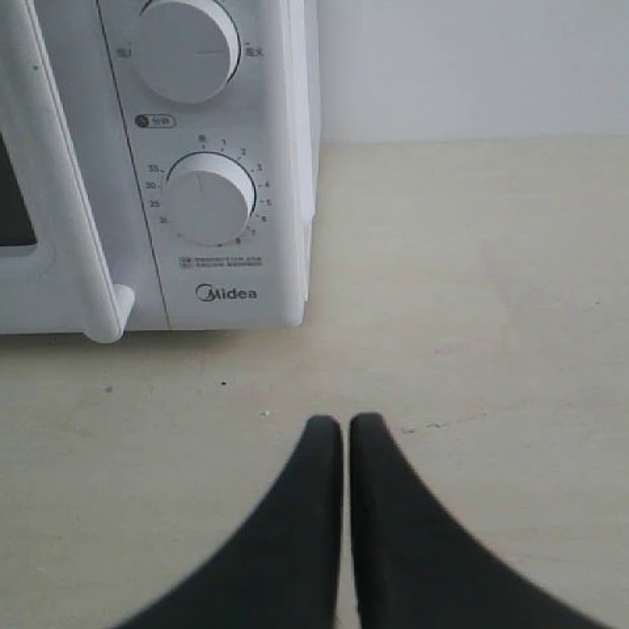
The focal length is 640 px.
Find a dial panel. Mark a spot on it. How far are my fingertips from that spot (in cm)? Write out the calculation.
Where the fingertips would meet: at (345, 458), depth ≈ 12.0 cm
Dial panel: at (240, 273), depth ≈ 36.5 cm
Ahead = object depth - fingertip depth = 36.5 - 12.0 = 24.5 cm
Right of the fingertips ≈ -6.1 cm
Down from the fingertips ≈ -4.0 cm
Straight-line distance = √(ahead² + right² + down²) = √(24.5² + (-6.1)² + (-4.0)²) = 25.6 cm
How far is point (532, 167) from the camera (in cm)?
62.5
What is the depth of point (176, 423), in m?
0.355
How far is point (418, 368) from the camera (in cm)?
39.0
